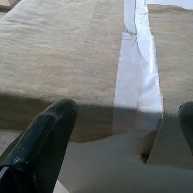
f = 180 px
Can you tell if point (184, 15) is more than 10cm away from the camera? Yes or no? Yes.
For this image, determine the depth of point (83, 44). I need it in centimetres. 22.0cm.
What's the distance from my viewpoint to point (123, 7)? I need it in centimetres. 29.0cm.
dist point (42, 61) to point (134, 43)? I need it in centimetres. 11.5cm.
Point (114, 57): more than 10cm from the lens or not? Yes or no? Yes.
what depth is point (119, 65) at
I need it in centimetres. 19.5cm.
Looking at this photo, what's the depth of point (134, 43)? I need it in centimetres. 22.2cm.
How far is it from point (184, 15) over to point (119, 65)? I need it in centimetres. 17.6cm.
